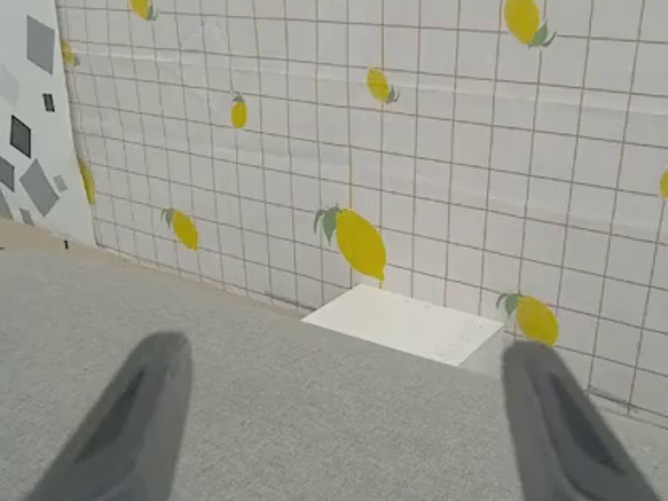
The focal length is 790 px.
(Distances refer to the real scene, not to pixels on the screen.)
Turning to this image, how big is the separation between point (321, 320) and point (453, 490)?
0.67 meters

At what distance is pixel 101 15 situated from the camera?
1.22 meters

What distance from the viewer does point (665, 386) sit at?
0.88 meters

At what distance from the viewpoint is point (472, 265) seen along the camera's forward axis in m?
0.98

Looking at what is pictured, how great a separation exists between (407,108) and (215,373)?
60.2cm

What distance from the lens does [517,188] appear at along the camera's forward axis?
3.007 feet

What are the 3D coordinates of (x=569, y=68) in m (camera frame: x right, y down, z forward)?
(0.245, -0.189, 0.840)

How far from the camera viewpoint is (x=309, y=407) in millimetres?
400

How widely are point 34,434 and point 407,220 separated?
2.265 feet

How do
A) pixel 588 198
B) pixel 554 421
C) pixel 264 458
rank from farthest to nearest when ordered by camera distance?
pixel 588 198
pixel 264 458
pixel 554 421

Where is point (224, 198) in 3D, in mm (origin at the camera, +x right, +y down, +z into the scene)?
(-165, -77, 1197)

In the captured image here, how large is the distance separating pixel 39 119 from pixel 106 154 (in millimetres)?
176

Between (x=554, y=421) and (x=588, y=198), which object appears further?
(x=588, y=198)

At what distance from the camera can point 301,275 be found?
1.16 m

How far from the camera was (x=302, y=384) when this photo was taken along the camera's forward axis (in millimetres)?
424

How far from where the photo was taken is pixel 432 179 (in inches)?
38.43

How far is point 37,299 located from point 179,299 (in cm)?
9.8

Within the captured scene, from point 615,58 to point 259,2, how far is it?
1.517 ft

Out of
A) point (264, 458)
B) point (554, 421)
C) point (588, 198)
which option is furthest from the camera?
point (588, 198)

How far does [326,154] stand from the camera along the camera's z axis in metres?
1.06

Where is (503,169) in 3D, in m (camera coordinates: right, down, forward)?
(0.194, -0.092, 0.918)
